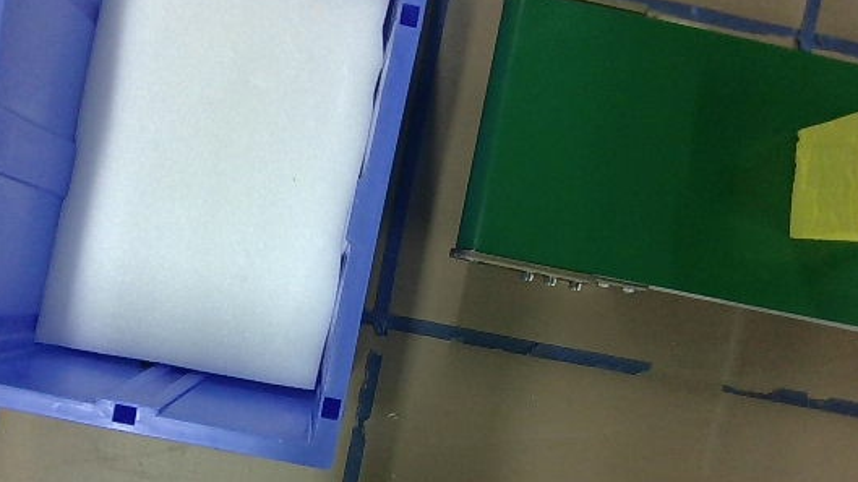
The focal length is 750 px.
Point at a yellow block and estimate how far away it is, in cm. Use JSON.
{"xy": [837, 177], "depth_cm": 39.6}
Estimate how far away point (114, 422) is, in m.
0.356
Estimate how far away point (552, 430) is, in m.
0.503
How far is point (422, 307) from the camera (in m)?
0.497
